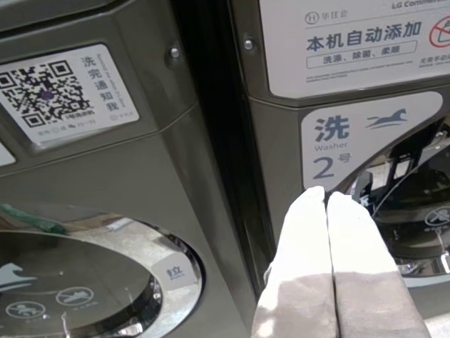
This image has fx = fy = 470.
**Question:** Any idea how wide the QR code sticker at pixel <40, 87> is? I need it in mm. Digits only.
**Answer:** 60

**Question:** From where this photo was taken, how far away is the QR code sticker at pixel <40, 87>? I need it in mm. Digits only.
**Answer:** 375

